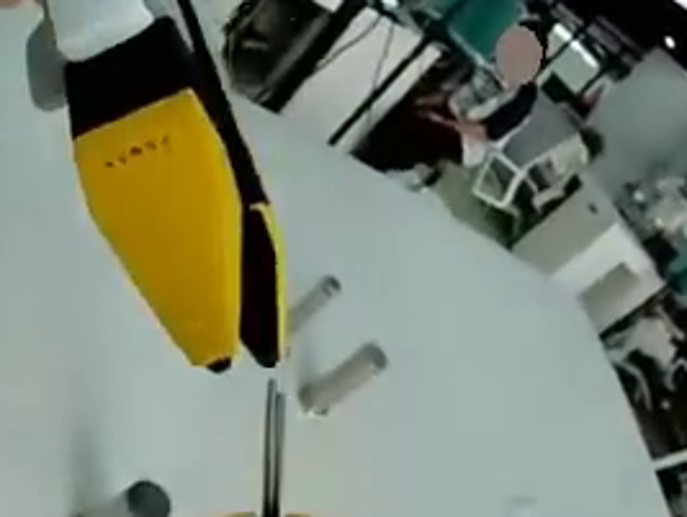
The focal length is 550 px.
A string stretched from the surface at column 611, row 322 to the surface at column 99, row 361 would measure 3.897 m.
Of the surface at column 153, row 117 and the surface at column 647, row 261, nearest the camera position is the surface at column 153, row 117.
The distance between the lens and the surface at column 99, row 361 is 0.270 m.
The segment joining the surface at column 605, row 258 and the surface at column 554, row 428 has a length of 2.966 m.
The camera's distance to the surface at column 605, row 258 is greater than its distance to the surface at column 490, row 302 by 2.506 m.
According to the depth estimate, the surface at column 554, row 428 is 0.622 m from the camera.
